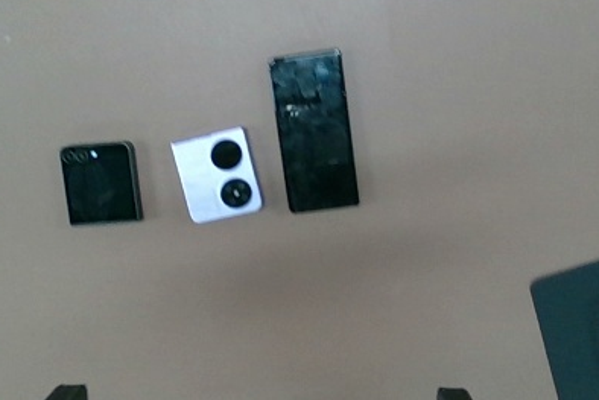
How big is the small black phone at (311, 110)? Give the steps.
True size ≈ 15.4 cm
Opposite edges: (304, 54), (325, 208)
Apparent size = √((325 - 304)² + (208 - 54)²) = 155 px
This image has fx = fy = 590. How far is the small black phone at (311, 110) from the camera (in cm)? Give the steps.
Depth = focal length · true size / apparent size = 590 · 15.4 / 155 = 58.6 cm
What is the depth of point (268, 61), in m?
0.58
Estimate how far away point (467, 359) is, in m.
0.64
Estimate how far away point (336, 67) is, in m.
0.57
